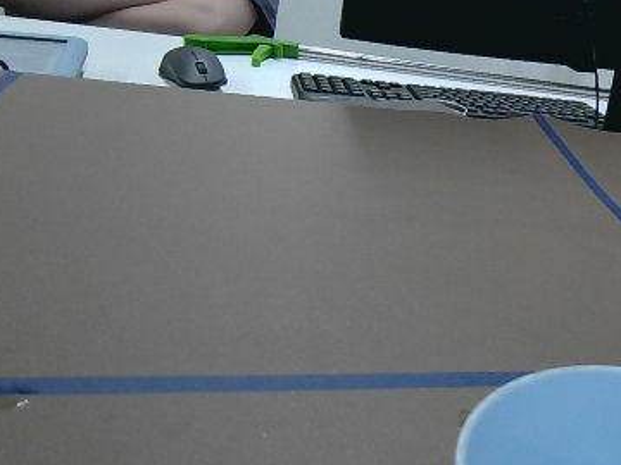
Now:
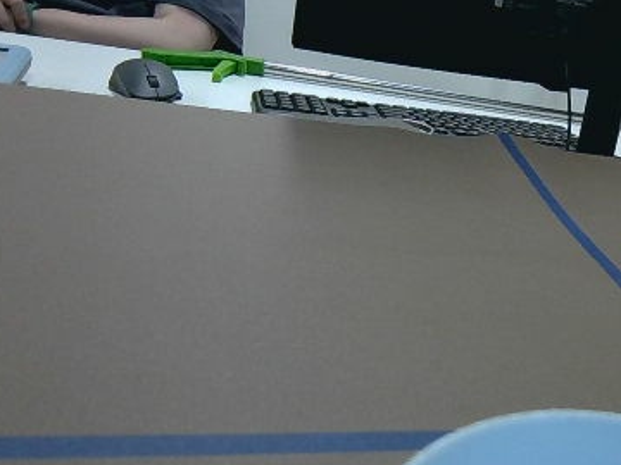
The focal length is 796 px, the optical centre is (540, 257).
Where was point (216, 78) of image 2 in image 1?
[255, 62]
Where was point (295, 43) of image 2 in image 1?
[343, 34]
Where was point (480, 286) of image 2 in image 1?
[534, 255]
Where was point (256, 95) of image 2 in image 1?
[295, 79]
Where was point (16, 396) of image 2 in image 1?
[185, 346]
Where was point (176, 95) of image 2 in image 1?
[223, 80]
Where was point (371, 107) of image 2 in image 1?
[404, 88]
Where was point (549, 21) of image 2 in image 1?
[576, 6]
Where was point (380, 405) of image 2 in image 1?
[466, 352]
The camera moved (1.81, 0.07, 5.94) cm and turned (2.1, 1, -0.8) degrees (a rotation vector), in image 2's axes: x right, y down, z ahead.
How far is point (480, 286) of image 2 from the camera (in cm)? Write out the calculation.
Match in image 1: (534, 255)
Lens distortion: small
With the camera's turn undone = (534, 255) rotated by (-2.1, -1, 0.8) degrees = (520, 284)
Disparity in x = 520 - 480 = 40 px
Pixels from centre = 520 - 540 = -20 px
Depth = (focal length * move right - pixels from centre * move ahead) / disparity = (796 * 1.81 - (-20) * 5.94) / 40 = (1440.76 - (-118.8)) / 40 = 1559.56 / 40 = 39.0 cm
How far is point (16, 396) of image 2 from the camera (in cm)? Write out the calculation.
Match in image 1: (185, 346)
Lens distortion: small
With the camera's turn undone = (185, 346) rotated by (-2.1, -1, 0.8) degrees = (165, 371)
Disparity in x = 165 - 16 = 149 px
Pixels from centre = 165 - 540 = -375 px
Depth = (focal length * move right - pixels from centre * move ahead) / disparity = (796 * 1.81 - (-375) * 5.94) / 149 = (1440.76 - (-2227.5)) / 149 = 3668.26 / 149 = 24.6 cm
